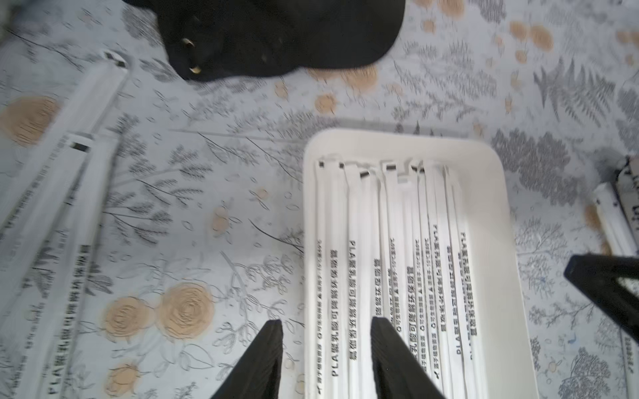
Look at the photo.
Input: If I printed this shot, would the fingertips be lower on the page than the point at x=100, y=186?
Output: yes
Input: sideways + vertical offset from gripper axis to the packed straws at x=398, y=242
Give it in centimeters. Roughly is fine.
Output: right 7 cm, then down 4 cm
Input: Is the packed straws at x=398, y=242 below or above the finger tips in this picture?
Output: above
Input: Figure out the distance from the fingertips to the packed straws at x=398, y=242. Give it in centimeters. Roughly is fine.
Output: 13 cm
